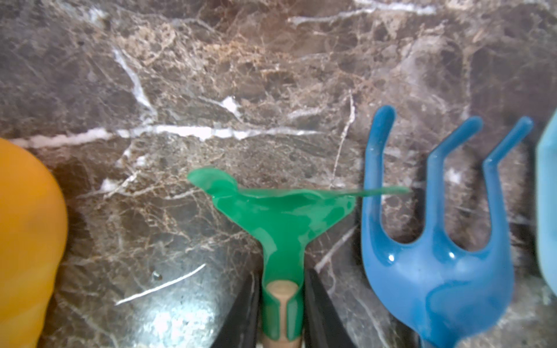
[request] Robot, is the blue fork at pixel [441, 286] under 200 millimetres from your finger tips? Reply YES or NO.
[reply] YES.
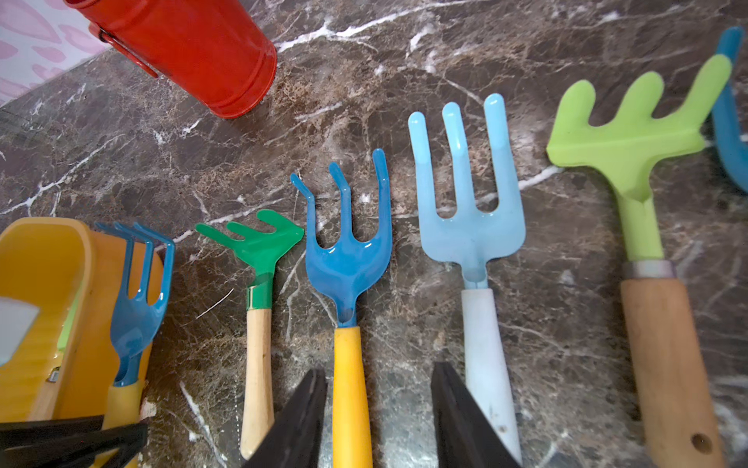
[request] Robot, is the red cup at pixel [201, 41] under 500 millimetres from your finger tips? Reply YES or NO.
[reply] YES.
